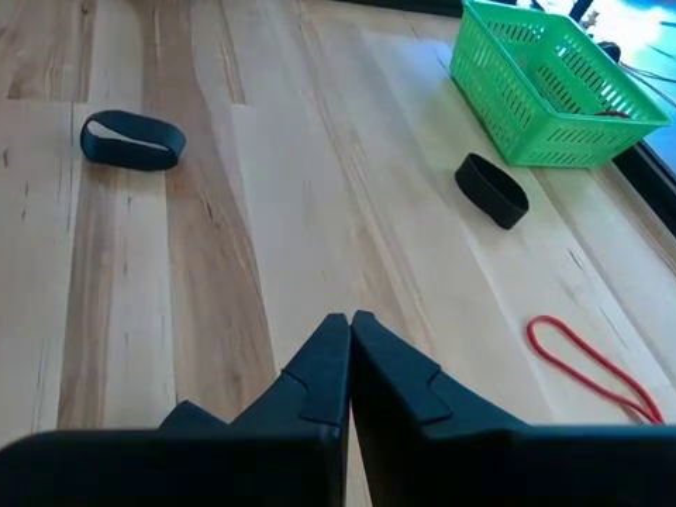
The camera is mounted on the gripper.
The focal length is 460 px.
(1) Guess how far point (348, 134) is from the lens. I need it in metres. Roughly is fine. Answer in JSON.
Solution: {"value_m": 0.32}
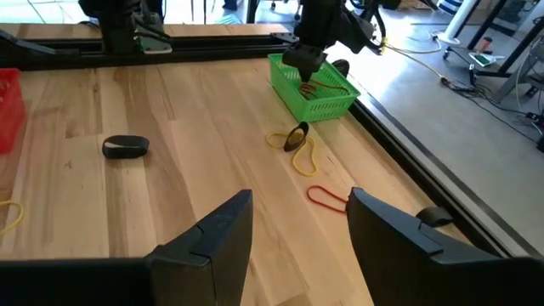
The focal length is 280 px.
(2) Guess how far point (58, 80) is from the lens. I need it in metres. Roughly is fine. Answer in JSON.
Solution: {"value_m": 0.44}
